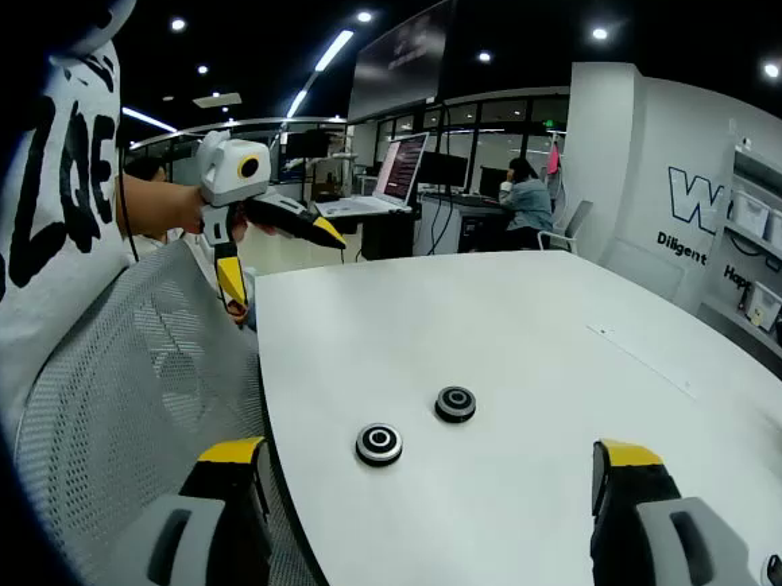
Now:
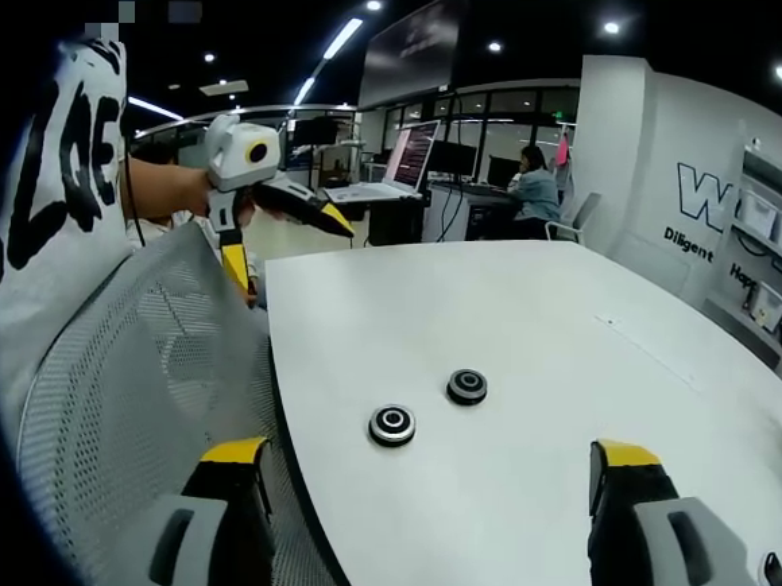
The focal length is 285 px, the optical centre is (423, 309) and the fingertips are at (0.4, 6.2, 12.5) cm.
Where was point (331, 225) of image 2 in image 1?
[323, 238]
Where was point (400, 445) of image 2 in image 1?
[387, 464]
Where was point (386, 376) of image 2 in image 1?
[375, 393]
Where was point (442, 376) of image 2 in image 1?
[430, 394]
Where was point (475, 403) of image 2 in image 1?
[463, 420]
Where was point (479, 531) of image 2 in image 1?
[469, 546]
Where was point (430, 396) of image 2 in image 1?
[418, 414]
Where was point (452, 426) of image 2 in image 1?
[441, 443]
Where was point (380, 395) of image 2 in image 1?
[368, 414]
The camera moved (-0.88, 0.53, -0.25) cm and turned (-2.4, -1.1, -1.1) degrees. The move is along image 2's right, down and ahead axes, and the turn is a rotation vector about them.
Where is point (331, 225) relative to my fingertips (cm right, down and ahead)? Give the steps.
In image 1: (323, 238)
Lens distortion: small
With the camera's turn undone = (323, 238) rotated by (2.4, 1.1, 1.1) degrees = (329, 224)
Parallax in x = 329 − 331 = -2 px, too small to triangulate
Estimated depth ≈ 29.4 cm
Right of the camera ≈ -10.2 cm
Down from the camera ≈ -9.3 cm
From the fingertips = (right, down, depth) − fingertips = (-10.2, -9.3, 29.4) − (0.4, 6.2, 12.5) = (-10.6, -15.5, 16.9) cm
Between the fingers? no
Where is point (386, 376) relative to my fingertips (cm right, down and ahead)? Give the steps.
In image 1: (375, 393)
Lens distortion: small
With the camera's turn undone = (375, 393) rotated by (2.4, 1.1, 1.1) degrees = (380, 379)
Parallax in x = 380 − 386 = -6 px, too small to triangulate
Estimated depth ≈ 32.1 cm
Right of the camera ≈ -4.3 cm
Down from the camera ≈ 7.8 cm
From the fingertips = (right, down, depth) − fingertips = (-4.3, 7.8, 32.1) − (0.4, 6.2, 12.5) = (-4.7, 1.6, 19.6) cm
Between the fingers? no
